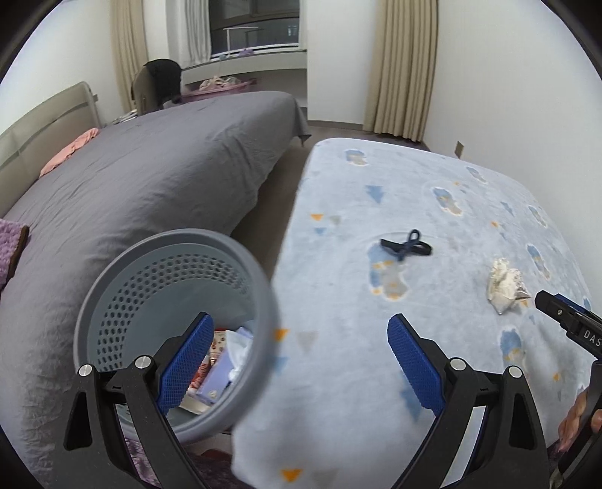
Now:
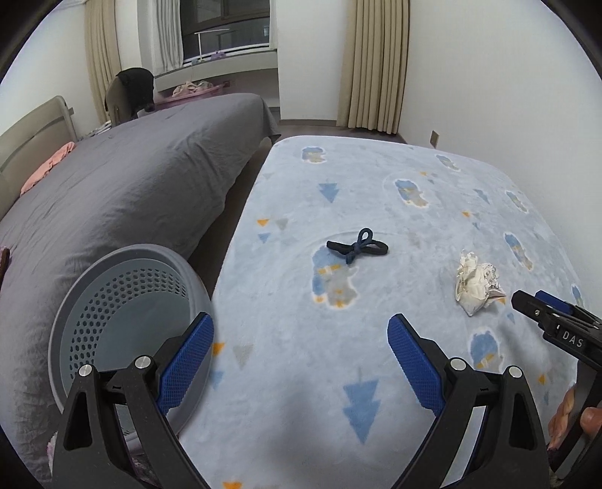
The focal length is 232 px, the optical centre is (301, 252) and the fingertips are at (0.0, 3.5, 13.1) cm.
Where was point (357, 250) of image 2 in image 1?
[407, 248]
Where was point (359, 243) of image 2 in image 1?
[409, 242]
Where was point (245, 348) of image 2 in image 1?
[310, 335]
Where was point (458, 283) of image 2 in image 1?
[491, 284]
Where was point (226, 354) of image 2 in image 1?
[290, 340]
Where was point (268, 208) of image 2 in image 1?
[320, 204]
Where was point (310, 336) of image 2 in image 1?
[370, 324]
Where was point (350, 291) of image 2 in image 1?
[402, 285]
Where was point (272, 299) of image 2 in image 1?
[333, 289]
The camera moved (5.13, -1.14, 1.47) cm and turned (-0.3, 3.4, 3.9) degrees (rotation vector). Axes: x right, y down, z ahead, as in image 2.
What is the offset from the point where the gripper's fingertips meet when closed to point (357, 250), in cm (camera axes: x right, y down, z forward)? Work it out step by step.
Same point in image 1: (407, 248)
Lens distortion: too large to triangulate
Estimated depth ≈ 25.9 cm
Right of the camera = (x - centre x) · depth / focal length = (357 - 301) · 25.9 / 232 = 6.3 cm
Down from the camera = (y - centre y) · depth / focal length = (250 - 252) · 25.9 / 232 = -0.2 cm
From the fingertips = (right, down, depth) - fingertips = (6.3, -0.2, 25.9) - (0.0, 3.5, 13.1) = (6.3, -3.7, 12.8) cm
Between the fingers? no
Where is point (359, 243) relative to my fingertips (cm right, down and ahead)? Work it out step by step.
Same point in image 1: (409, 242)
Lens distortion: too large to triangulate
Estimated depth ≈ 26.2 cm
Right of the camera ≈ 6.7 cm
Down from the camera ≈ -1.0 cm
From the fingertips = (right, down, depth) - fingertips = (6.7, -1.0, 26.2) - (0.0, 3.5, 13.1) = (6.7, -4.5, 13.1) cm
Between the fingers? no
